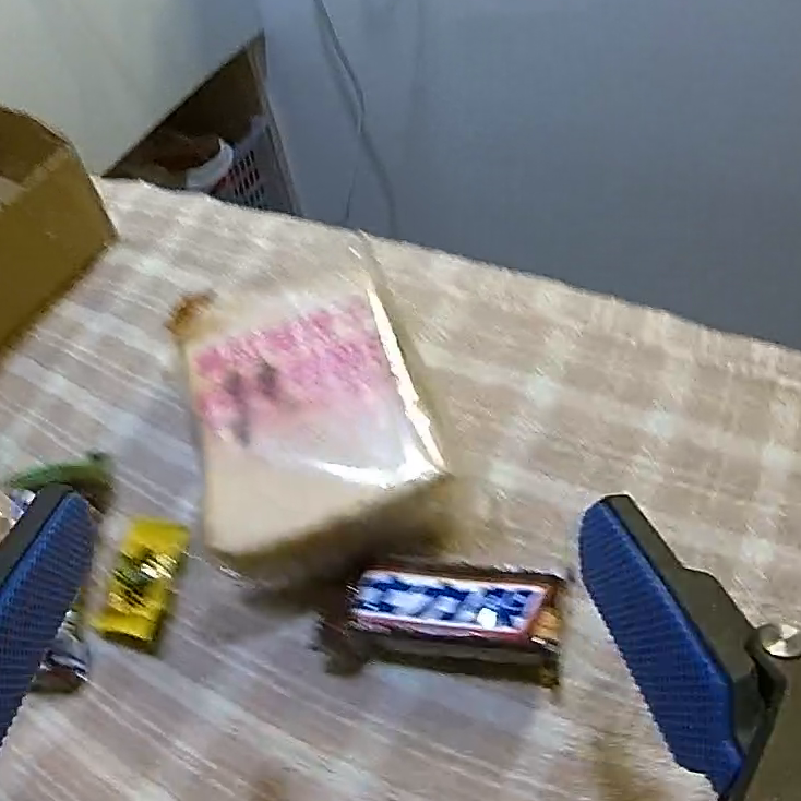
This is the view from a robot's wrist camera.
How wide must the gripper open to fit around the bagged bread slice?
2.9 inches.
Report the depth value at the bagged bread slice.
8.2 inches.
